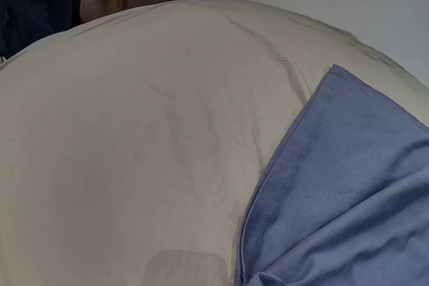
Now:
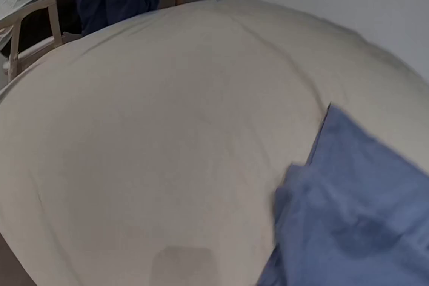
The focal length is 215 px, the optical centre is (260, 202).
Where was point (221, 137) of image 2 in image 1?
[169, 103]
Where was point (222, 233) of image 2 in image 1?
[141, 199]
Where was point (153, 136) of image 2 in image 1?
[100, 104]
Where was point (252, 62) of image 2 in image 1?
[227, 44]
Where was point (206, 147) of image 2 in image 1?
[150, 111]
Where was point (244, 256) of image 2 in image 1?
[161, 229]
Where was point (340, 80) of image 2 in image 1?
[324, 65]
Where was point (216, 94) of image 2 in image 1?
[177, 67]
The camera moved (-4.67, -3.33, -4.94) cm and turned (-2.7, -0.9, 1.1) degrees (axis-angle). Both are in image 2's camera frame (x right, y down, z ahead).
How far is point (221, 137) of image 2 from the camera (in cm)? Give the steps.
In image 1: (169, 103)
Lens distortion: too large to triangulate
Depth ~ 23.7 cm
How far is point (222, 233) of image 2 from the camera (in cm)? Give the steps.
In image 1: (141, 199)
Lens distortion: too large to triangulate
Depth ~ 18.3 cm
